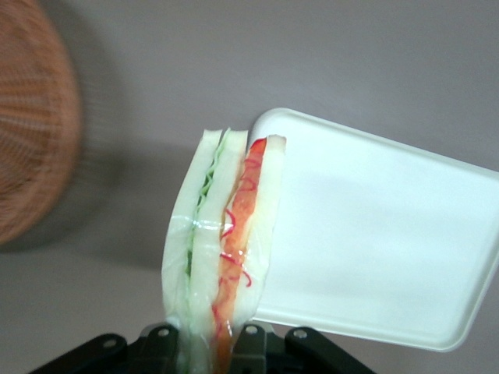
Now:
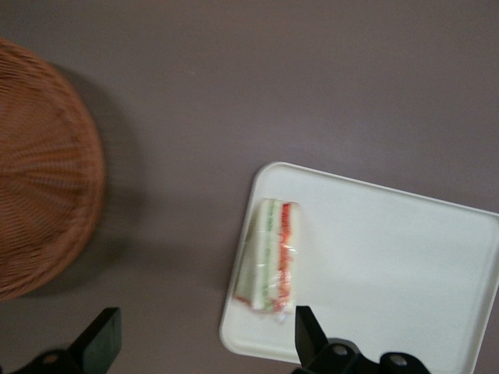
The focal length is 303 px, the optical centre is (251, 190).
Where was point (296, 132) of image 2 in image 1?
[304, 75]
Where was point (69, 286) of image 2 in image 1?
[43, 241]
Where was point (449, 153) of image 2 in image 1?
[468, 108]
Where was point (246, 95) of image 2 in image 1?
[249, 27]
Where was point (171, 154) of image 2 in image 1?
[159, 94]
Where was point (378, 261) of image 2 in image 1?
[382, 222]
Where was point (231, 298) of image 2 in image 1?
hidden
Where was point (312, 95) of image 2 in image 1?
[324, 31]
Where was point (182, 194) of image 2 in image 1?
[171, 141]
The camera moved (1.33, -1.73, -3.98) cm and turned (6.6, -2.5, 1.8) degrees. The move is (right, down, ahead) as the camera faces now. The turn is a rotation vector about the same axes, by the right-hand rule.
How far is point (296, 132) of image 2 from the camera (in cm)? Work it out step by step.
In image 1: (304, 75)
Lens distortion: small
Without the rotation = (304, 75) rotated by (-6.6, 2.5, -1.8) degrees = (313, 111)
Parallax in y = 111 - 132 = -21 px
Pixels from centre = 111 - 190 = -79 px
Depth = (focal length * move down - pixels from centre * move ahead) / parallax = (303 * (-1.73) - (-79) * (-3.98)) / (-21) = (-524.19 - 314.42) / (-21) = -838.61 / (-21) = 39.9 cm
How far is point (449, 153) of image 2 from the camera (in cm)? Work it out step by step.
In image 1: (468, 108)
Lens distortion: small
Without the rotation = (468, 108) rotated by (-6.6, 2.5, -1.8) degrees = (480, 136)
Parallax in x = 480 - 449 = 31 px
Pixels from centre = 480 - 251 = 229 px
Depth = (focal length * move right - pixels from centre * move ahead) / parallax = (303 * 1.33 - 229 * (-3.98)) / 31 = (402.99 - (-911.42)) / 31 = 1314.41 / 31 = 42.4 cm
